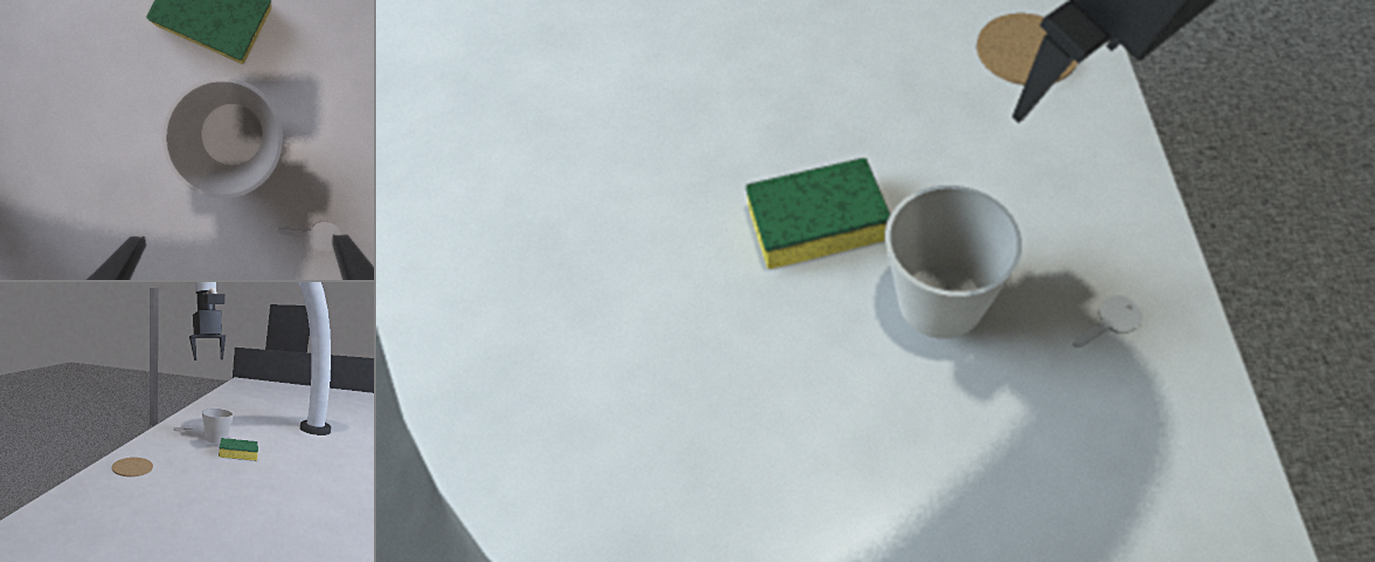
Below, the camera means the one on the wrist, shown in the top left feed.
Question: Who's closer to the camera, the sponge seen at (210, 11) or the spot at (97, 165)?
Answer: The sponge seen at (210, 11) is closer.

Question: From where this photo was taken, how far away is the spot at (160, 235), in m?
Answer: The depth is 0.367 meters.

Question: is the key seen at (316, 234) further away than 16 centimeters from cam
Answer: Yep

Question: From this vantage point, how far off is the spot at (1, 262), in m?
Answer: 0.411 meters, roughly.

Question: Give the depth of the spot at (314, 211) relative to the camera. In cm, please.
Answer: Estimated at 33.5 centimeters.

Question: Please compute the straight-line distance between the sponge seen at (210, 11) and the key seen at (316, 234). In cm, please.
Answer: ~21.7 centimeters

